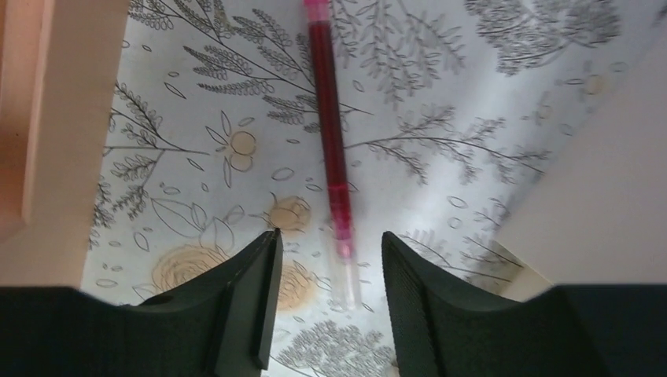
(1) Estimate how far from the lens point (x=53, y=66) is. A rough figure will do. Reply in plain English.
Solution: From the lens, point (x=53, y=66) is about 92 mm away.
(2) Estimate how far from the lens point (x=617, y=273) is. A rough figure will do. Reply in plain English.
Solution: From the lens, point (x=617, y=273) is about 117 mm away.
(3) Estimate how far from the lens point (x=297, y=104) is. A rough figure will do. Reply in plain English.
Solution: From the lens, point (x=297, y=104) is about 142 mm away.
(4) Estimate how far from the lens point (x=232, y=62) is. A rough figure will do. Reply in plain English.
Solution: From the lens, point (x=232, y=62) is about 133 mm away.
